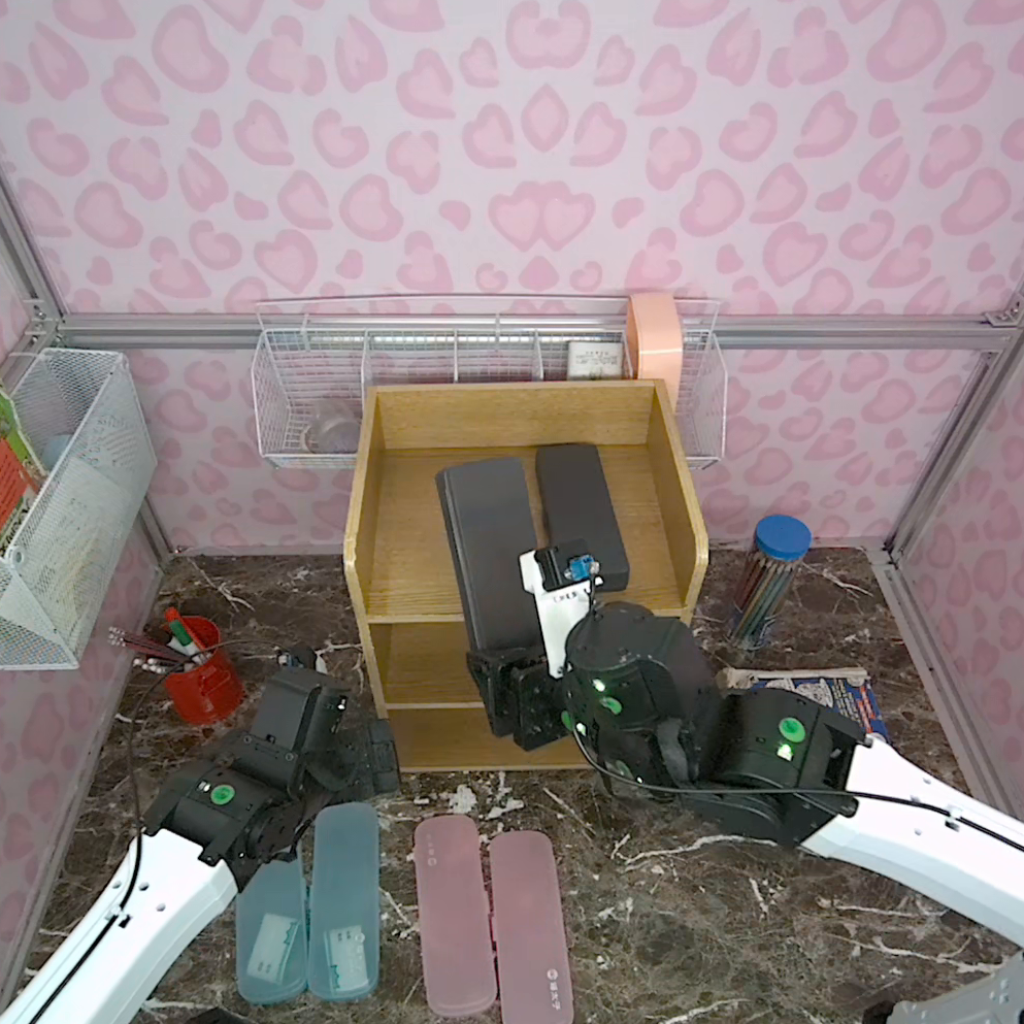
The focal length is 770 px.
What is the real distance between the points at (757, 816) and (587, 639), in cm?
13.6
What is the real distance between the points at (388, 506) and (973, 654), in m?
0.866
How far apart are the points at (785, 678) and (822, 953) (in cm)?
34.8
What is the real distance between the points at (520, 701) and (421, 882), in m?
0.428
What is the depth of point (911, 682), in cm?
107.3
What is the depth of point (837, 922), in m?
0.858
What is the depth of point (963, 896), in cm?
42.6
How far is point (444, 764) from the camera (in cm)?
98.2
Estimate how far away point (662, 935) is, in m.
0.858
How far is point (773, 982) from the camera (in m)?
0.823
